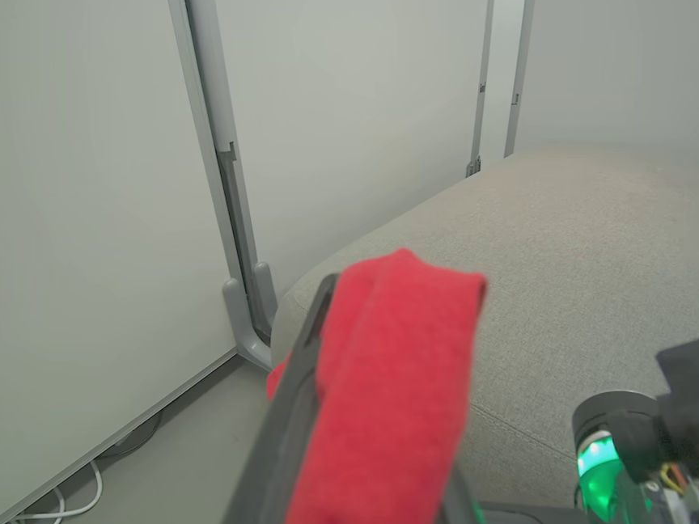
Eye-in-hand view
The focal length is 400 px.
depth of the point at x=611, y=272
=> 0.510 metres.
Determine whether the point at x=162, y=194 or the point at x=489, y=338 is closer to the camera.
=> The point at x=489, y=338.
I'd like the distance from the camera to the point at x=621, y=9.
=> 1.050 metres.
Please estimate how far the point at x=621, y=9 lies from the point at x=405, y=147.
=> 0.719 metres.
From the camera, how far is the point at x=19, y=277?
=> 0.518 metres.
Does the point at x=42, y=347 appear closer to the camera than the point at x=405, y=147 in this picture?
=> Yes.
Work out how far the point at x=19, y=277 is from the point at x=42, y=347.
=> 0.112 metres.
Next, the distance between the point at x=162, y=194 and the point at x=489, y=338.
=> 0.539 metres.
